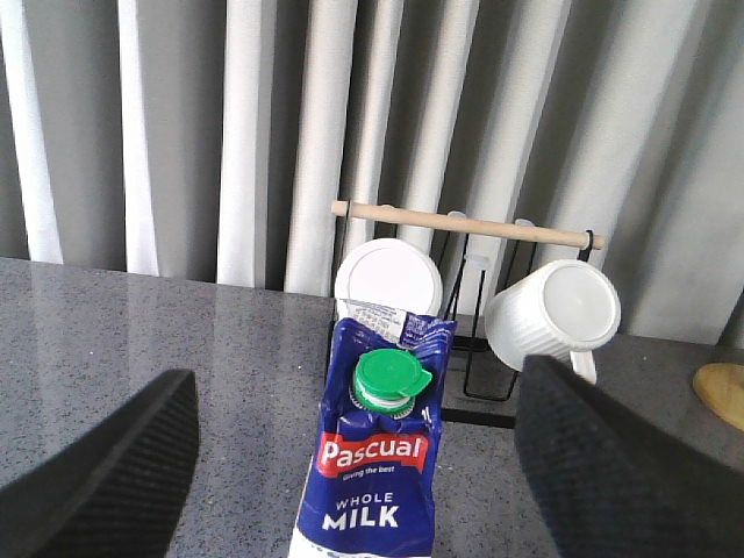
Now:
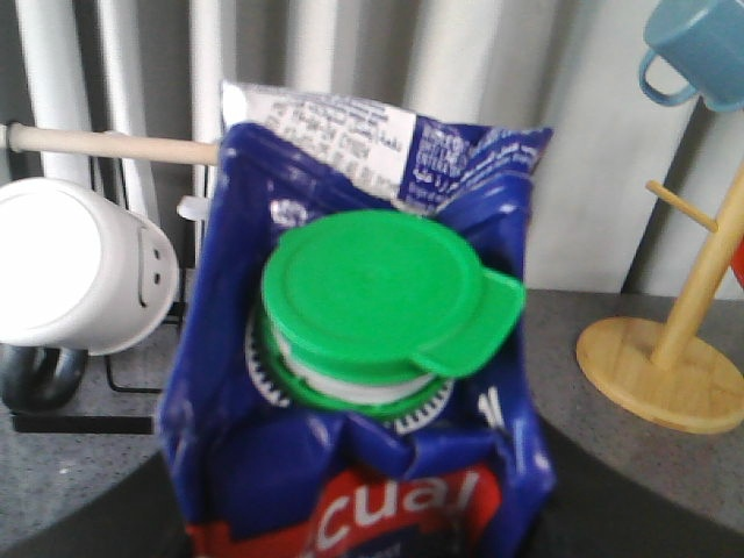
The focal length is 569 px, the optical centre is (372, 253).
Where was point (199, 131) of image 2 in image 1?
[415, 206]
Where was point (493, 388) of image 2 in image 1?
on the gripper
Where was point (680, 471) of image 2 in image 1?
out of view
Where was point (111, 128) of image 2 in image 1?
[352, 201]
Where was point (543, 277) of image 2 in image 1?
[655, 329]
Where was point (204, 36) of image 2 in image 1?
[436, 143]
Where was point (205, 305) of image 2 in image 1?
on the gripper
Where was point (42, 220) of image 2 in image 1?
[393, 265]
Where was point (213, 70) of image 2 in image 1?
[438, 165]
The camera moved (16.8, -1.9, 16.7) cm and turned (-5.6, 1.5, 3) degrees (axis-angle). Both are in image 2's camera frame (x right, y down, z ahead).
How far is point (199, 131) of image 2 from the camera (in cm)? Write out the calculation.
Same point in image 1: (415, 206)
Lens distortion: small
Corrected for the turn = (415, 206) rotated by (5.6, -1.5, -3) degrees = (396, 148)
Parallax in x = 396 - 199 = 197 px
Pixels from centre = 396 - 372 = 24 px
Depth = (focal length × move right - pixels from centre × move ahead) / parallax = (569 × 16.8 - 24 × 16.7) / 197 = (9559.2 - 400.8) / 197 = 9158.4 / 197 = 46.5 cm
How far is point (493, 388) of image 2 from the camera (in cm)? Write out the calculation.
Same point in image 1: it moves with the camera, so can't triangulate
Estimated depth ≈ 7.3 cm
